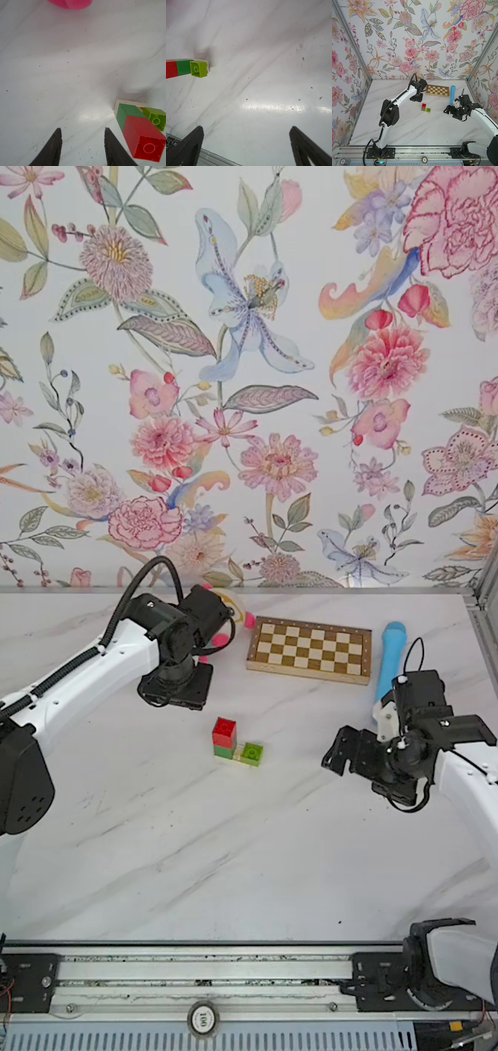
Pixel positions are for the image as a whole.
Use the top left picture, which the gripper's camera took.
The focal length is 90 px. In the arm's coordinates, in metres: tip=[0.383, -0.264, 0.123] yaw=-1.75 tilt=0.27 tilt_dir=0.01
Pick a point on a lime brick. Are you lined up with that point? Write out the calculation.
Lime brick: pixel (157, 119)
Spot straight below the gripper: (86, 95)
Gap right in the image ≈ 0.126 m
Gap up in the image ≈ -0.027 m
Image right, in the arm's axes = (cos(yaw), sin(yaw)) = (cos(-1.75), sin(-1.75)) = (-0.178, -0.984)
Image up, in the arm's axes = (-sin(yaw), cos(yaw)) = (0.984, -0.178)
Move = gap right × image right + gap up × image up = 0.126 × (-0.178, -0.984) + (-0.027) × (0.984, -0.178) = (-0.049, -0.119) m
Target = tip + move = (0.383, -0.264) + (-0.049, -0.119) = (0.334, -0.383) m
Distance to move = √((-0.049)² + (-0.119)²) = 0.129 m
Lined up (within 0.02 m)? 0.129 ≥ 0.02, so no
